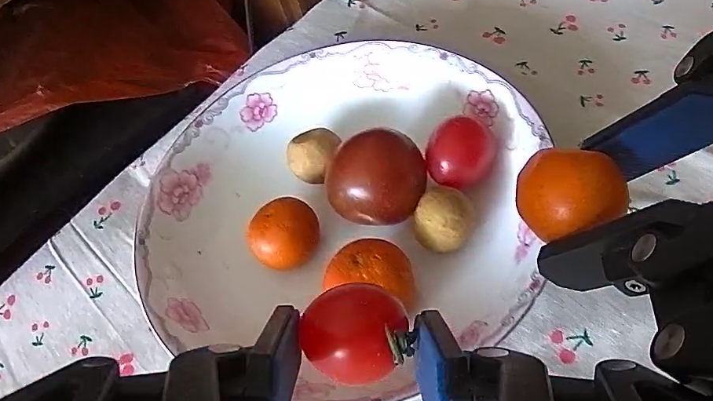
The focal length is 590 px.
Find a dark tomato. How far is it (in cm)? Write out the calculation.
Position in the image: (375, 176)
Opposite edges: (352, 222), (400, 133)
Span in the image = sqrt((400 - 352)**2 + (222 - 133)**2) = 101 px
Real span ~ 4.0 cm
Depth = focal length * real span / span in the image = 590 * 4.0 / 101 = 23.4 cm
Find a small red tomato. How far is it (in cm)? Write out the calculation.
Position in the image: (460, 152)
Opposite edges: (450, 186), (473, 116)
Span in the image = sqrt((473 - 450)**2 + (186 - 116)**2) = 74 px
Real span ~ 3.0 cm
Depth = focal length * real span / span in the image = 590 * 3.0 / 74 = 23.9 cm
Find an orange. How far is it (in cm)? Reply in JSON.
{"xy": [572, 193], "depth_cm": 13.9}
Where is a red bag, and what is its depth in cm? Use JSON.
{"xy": [63, 50], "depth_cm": 33.1}
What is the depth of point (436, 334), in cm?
13.1
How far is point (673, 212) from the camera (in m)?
0.105
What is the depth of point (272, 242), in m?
0.229
